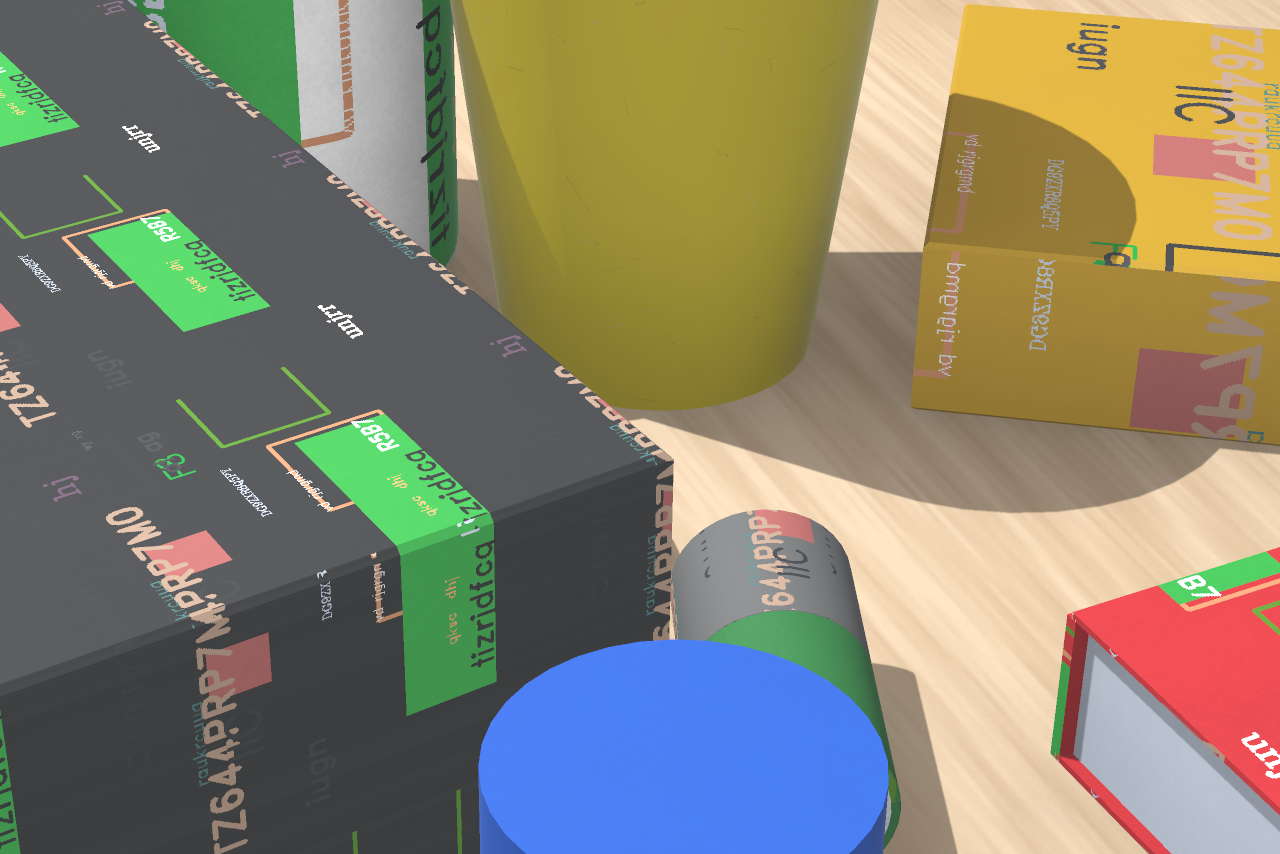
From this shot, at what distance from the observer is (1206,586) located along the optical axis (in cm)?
37.3

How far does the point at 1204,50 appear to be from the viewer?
1.644 ft

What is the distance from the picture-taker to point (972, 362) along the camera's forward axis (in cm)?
44.9

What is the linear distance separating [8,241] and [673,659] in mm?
149

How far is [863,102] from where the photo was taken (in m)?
0.553

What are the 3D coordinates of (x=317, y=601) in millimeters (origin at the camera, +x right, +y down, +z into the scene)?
(-32, 18, 277)

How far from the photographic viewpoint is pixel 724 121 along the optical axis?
0.420m

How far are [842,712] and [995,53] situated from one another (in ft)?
1.012

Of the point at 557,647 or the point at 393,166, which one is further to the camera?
the point at 393,166

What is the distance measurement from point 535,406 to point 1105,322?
0.534 ft

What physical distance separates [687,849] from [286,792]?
10.2cm

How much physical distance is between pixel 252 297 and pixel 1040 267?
6.25 inches

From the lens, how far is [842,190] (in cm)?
52.1

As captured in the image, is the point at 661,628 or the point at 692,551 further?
the point at 692,551

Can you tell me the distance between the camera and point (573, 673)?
0.693 feet

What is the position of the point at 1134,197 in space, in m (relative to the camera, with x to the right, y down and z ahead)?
(0.081, -0.038, 0.453)

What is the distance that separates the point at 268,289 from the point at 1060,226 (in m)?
0.165

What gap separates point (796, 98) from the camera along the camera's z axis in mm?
424

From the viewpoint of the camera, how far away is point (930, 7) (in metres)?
0.592

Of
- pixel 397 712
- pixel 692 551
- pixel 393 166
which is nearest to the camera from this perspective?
pixel 397 712

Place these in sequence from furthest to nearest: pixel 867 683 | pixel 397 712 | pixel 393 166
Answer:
1. pixel 393 166
2. pixel 867 683
3. pixel 397 712

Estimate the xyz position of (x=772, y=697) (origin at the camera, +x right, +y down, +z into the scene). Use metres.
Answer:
(0.010, 0.020, 0.209)
